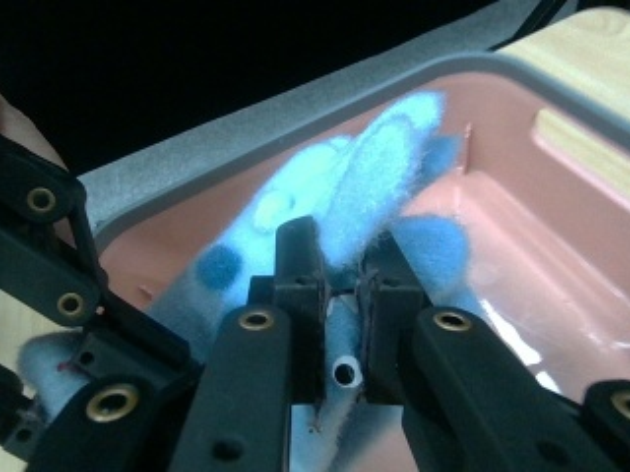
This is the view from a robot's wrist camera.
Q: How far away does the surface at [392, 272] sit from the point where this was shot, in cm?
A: around 8.1 cm
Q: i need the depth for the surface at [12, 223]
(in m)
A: around 0.080 m
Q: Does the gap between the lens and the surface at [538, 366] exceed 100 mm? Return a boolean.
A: true
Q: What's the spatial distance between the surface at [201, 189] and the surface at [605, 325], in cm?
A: around 22.8 cm
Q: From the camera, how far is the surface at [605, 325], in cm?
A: around 23.0 cm
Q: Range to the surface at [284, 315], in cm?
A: around 7.0 cm
